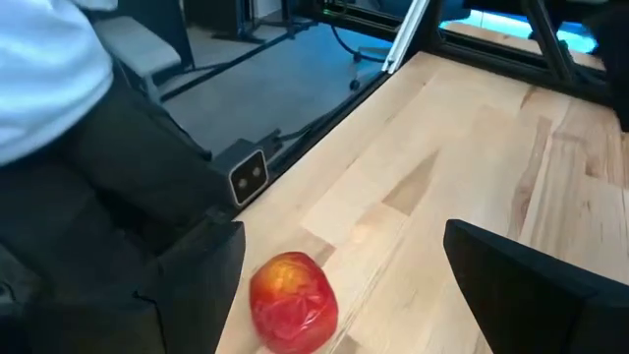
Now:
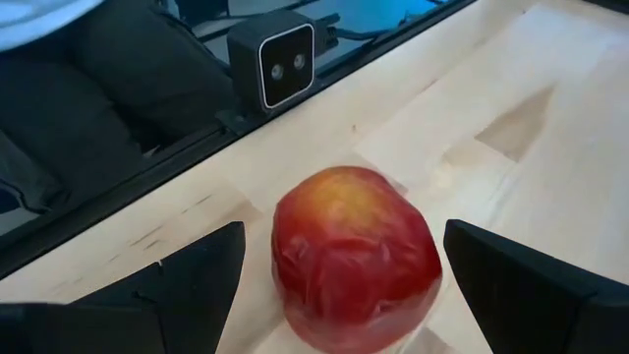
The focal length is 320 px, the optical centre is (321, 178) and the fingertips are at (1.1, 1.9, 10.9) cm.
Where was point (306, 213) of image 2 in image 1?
[263, 286]
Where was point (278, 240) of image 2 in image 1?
[250, 302]
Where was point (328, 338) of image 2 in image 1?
[282, 348]
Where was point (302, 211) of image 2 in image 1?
[261, 285]
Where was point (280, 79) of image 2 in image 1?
[245, 186]
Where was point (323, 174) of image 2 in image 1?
[272, 261]
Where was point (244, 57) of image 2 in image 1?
[220, 180]
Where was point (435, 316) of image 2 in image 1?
[352, 327]
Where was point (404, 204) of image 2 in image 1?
[316, 273]
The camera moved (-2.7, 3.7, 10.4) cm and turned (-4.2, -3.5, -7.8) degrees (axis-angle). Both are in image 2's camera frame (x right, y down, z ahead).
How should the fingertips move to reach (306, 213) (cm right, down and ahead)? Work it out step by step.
Match in image 1: (263, 286)
Lens distortion: small
Corrected for the turn = (263, 286) rotated by (4.2, 3.5, 7.8) degrees = (272, 252)
Parallax in y = 252 − 213 = 39 px
Pixels from centre = 252 − 178 = 74 px
Depth = (focal length × move down − pixels from centre × move ahead) ÷ parallax = (320 × 3.7 − 74 × 10.4) ÷ 39 = (1184 − 769.6) ÷ 39 = 414.4 ÷ 39 = 10.6 cm
Right of the camera = (x − centre x) × depth ÷ focal length = (306 − 321) × 10.6 ÷ 320 = -0.5 cm
Down from the camera = (y − centre y) × depth ÷ focal length = (213 − 178) × 10.6 ÷ 320 = 1.2 cm
From the fingertips = (right, down, depth) − fingertips = (-0.5, 1.2, 10.6) − (1.1, 1.9, 10.9) = (-1.6, -0.7, -0.3) cm
Between the fingers? yes
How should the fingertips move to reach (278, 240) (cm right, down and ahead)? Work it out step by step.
Match in image 1: (250, 302)
Lens distortion: small
Corrected for the turn = (250, 302) rotated by (4.2, 3.5, 7.8) degrees = (258, 265)
Parallax in y = 265 − 240 = 25 px
Pixels from centre = 265 − 178 = 87 px
Depth = (focal length × move down − pixels from centre × move ahead) ÷ parallax = (320 × 3.7 − 87 × 10.4) ÷ 25 = (1184 − 904.8) ÷ 25 = 279.2 ÷ 25 = 11.2 cm
Right of the camera = (x − centre x) × depth ÷ focal length = (278 − 321) × 11.2 ÷ 320 = -1.5 cm
Down from the camera = (y − centre y) × depth ÷ focal length = (240 − 178) × 11.2 ÷ 320 = 2.2 cm
From the fingertips = (right, down, depth) − fingertips = (-1.5, 2.2, 11.2) − (1.1, 1.9, 10.9) = (-2.6, 0.3, 0.3) cm
Between the fingers? maybe
